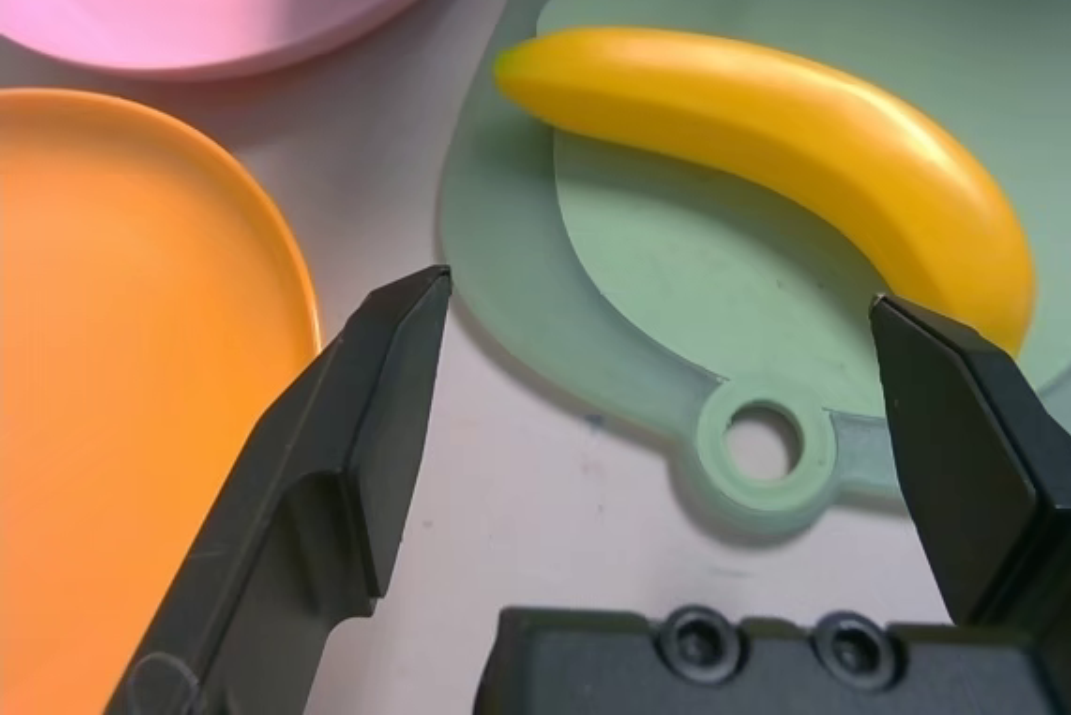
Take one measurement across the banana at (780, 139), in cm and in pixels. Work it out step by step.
Physical size: about 14.0 cm
Endpoints: (563, 31), (1032, 264)
Size in pixels = sqrt((1032 - 563)^2 + (264 - 31)^2) = 524 px
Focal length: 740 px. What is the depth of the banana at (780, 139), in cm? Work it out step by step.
Depth = focal length * physical size / size in pixels = 740 * 14.0 / 524 = 19.8 cm
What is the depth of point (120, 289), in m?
0.220
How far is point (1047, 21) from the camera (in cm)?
23.9
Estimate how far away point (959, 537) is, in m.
0.093
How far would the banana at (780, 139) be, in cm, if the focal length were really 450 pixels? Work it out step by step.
Depth = focal length * physical size / size in pixels = 450 * 14.0 / 524 = 12.0 cm
